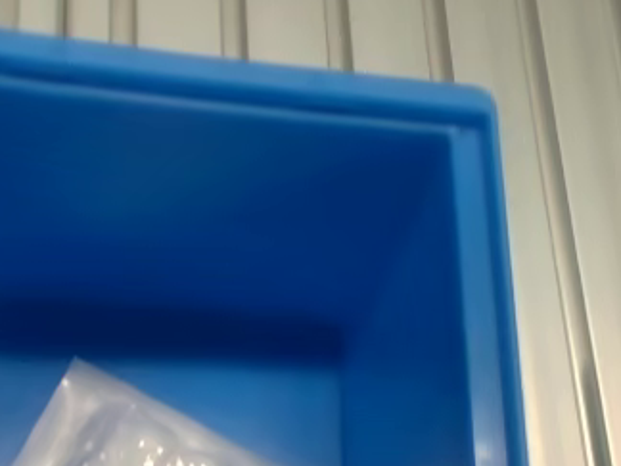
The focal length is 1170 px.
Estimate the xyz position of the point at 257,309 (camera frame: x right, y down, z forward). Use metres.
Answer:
(-0.017, 0.025, 0.377)

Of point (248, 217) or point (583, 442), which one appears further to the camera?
point (583, 442)

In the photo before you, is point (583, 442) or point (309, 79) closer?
point (309, 79)

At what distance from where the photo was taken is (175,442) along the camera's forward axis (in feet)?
1.105

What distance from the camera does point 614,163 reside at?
45.2cm

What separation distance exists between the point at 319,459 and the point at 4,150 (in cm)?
14.4

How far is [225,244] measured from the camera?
336 millimetres

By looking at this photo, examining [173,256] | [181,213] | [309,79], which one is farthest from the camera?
[173,256]

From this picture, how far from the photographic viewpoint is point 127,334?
14.66 inches

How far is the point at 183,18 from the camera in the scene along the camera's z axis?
43.6 cm

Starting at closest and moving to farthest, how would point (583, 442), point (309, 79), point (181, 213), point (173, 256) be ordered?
point (309, 79)
point (181, 213)
point (173, 256)
point (583, 442)

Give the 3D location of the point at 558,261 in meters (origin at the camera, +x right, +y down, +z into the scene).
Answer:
(0.091, 0.011, 0.426)

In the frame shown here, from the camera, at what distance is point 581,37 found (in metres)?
0.477

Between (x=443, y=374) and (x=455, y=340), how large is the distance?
0.011 meters

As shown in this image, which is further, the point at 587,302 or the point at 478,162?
the point at 587,302

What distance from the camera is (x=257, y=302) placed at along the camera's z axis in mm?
371

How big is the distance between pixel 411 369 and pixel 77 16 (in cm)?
19.7

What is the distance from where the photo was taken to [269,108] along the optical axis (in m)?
0.280

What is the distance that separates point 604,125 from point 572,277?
0.233 ft

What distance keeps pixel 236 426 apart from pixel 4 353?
7.4 cm

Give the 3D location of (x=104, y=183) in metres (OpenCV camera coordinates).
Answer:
(-0.053, -0.013, 0.304)

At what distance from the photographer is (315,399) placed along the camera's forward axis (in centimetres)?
37.8

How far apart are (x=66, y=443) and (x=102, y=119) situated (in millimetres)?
108
